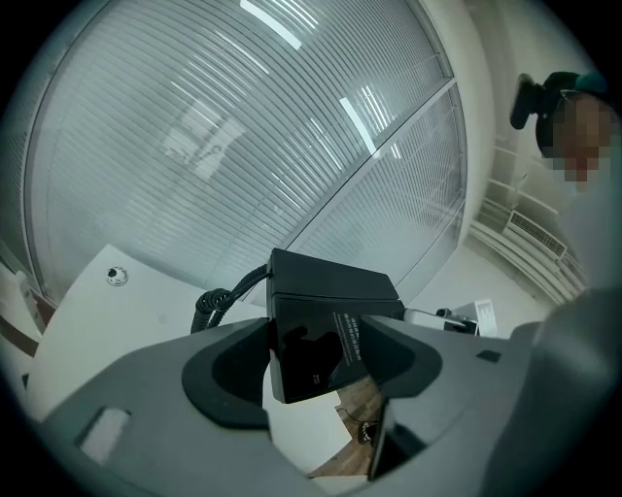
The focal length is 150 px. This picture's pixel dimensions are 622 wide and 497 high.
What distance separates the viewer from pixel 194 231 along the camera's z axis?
373 mm

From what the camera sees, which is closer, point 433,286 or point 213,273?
point 213,273

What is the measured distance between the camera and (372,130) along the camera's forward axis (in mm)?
421

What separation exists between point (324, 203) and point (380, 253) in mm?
520

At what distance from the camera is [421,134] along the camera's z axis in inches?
19.63

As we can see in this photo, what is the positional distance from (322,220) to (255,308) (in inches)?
17.59

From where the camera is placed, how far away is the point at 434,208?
0.86m

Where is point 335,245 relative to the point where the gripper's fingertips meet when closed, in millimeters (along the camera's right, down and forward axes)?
(98, -66, 531)

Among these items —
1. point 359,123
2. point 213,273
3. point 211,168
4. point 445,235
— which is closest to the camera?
point 211,168

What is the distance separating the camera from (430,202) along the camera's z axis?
0.79 metres

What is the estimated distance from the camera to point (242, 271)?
52.0 centimetres

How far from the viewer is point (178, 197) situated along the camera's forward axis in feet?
1.00

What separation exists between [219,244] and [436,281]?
2.61m

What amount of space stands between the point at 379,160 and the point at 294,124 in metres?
0.35

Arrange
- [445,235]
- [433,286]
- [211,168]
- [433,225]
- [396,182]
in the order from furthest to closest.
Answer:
[433,286], [445,235], [433,225], [396,182], [211,168]

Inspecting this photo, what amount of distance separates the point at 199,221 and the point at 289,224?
0.934ft

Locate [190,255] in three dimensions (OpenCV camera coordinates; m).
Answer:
(-0.397, 0.026, 0.402)

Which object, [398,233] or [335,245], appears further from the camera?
[398,233]

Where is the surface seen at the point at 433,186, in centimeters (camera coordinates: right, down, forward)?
(77.4, -38.9, 73.3)

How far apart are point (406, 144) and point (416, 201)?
348mm

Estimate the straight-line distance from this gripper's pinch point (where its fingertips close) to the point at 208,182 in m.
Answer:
0.42

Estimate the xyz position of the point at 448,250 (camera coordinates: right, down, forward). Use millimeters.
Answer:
(1851, 41, 1564)

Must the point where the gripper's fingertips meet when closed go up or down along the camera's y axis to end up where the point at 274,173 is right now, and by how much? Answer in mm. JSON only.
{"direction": "up", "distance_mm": 270}

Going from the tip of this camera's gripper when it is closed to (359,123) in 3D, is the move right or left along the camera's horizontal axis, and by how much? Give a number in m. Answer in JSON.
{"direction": "right", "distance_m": 0.150}

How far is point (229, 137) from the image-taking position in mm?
291

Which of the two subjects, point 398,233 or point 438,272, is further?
point 438,272

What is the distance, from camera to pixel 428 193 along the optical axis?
2.417 ft
